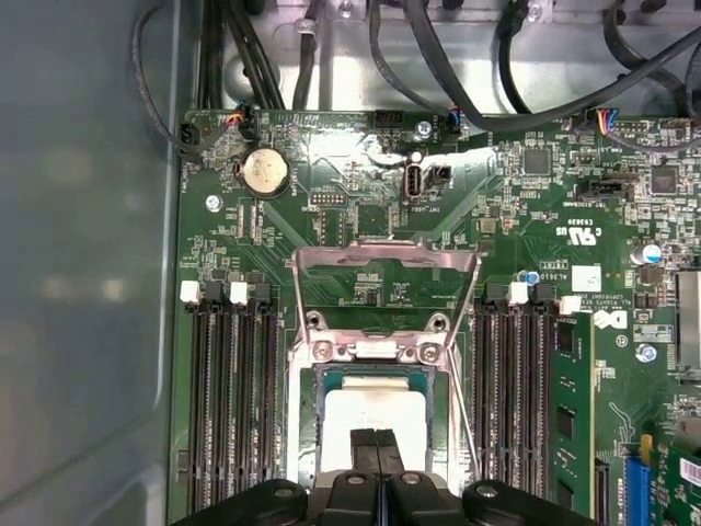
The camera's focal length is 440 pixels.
From the look of it, the point at <513, 72> is 212 mm from the camera.
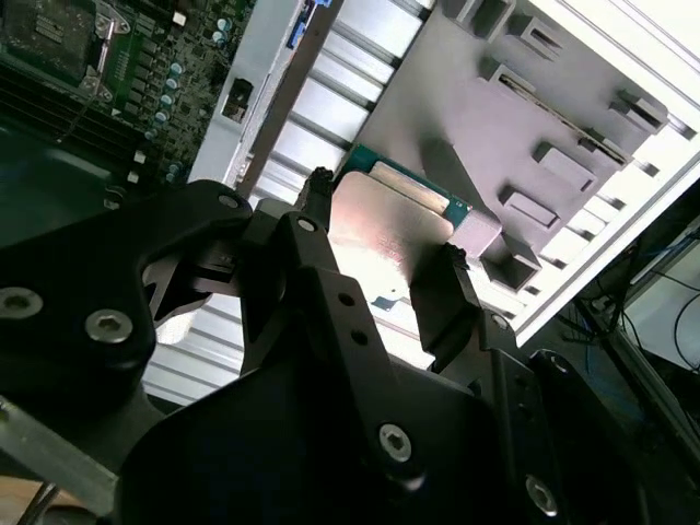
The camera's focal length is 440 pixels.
From the look of it, the point at <500, 102> is 357 mm from the camera.
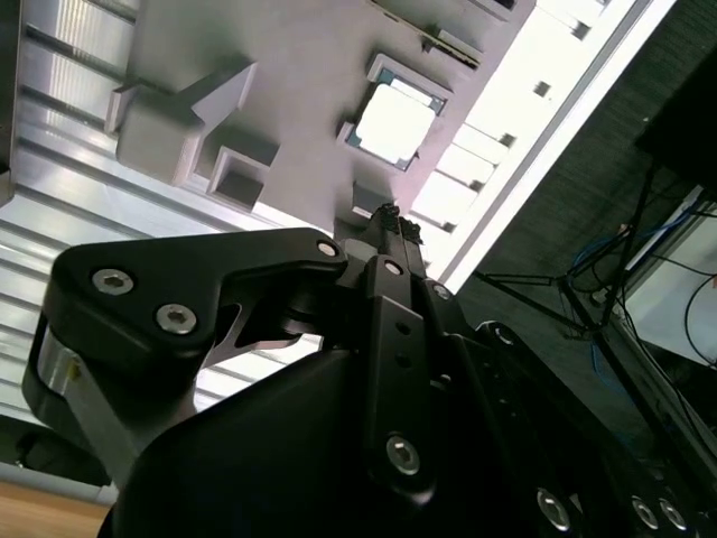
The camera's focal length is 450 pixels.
From the look of it, the point at <149, 79> is 295 mm from the camera.
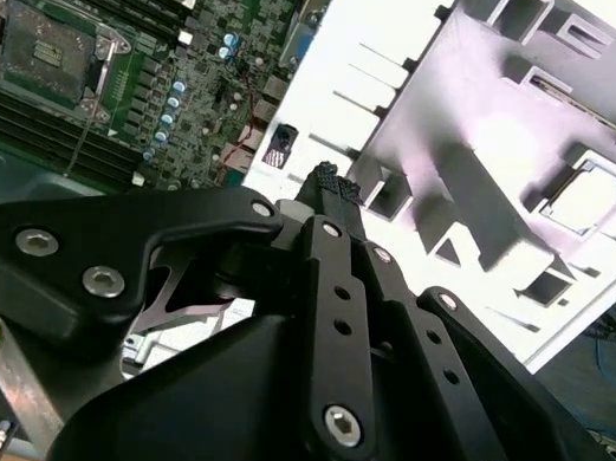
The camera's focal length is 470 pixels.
From the look of it, the point at <224, 239> is 103 mm from the camera.
